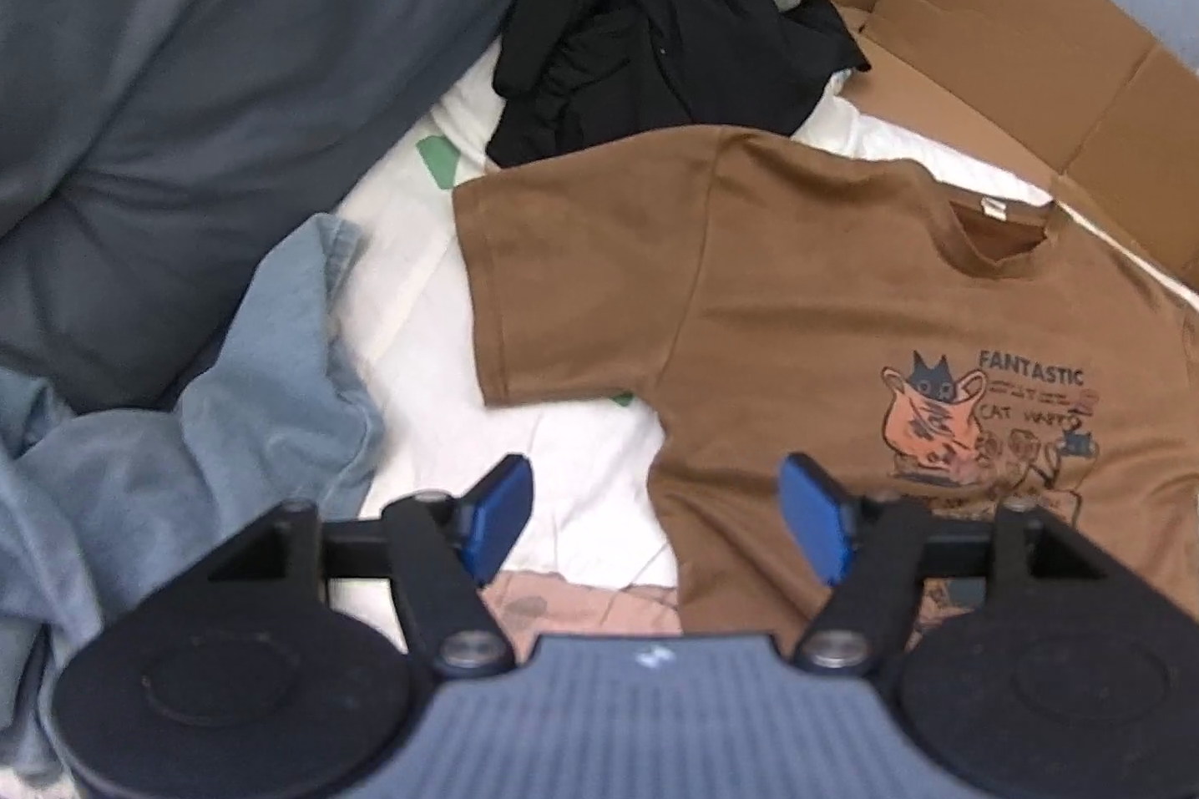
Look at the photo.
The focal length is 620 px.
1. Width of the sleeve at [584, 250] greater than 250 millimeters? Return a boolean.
false
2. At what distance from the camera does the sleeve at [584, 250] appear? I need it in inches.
Roughly 16.3 inches.
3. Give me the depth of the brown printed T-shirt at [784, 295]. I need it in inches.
Roughly 16.8 inches from the viewpoint.
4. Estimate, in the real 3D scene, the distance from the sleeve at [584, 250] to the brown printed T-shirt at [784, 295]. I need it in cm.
Estimated: 14.1 centimeters.
